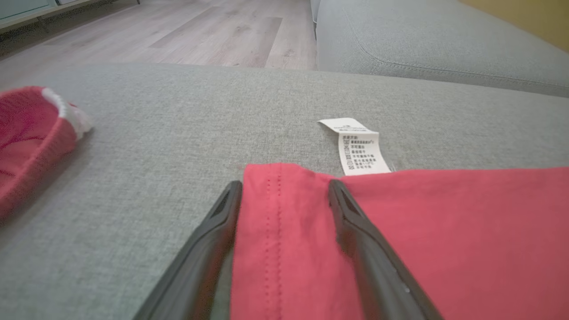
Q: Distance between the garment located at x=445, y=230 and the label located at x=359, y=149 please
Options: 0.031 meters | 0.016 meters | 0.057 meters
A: 0.057 meters
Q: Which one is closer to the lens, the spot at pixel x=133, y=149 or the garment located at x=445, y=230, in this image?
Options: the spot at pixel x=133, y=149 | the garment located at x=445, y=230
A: the garment located at x=445, y=230
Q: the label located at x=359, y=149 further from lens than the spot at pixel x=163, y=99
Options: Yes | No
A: No
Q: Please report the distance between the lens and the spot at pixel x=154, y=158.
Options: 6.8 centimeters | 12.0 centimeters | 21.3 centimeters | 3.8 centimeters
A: 12.0 centimeters
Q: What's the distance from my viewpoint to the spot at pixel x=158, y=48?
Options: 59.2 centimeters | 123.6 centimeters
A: 123.6 centimeters
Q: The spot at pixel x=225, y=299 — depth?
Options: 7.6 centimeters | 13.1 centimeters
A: 7.6 centimeters
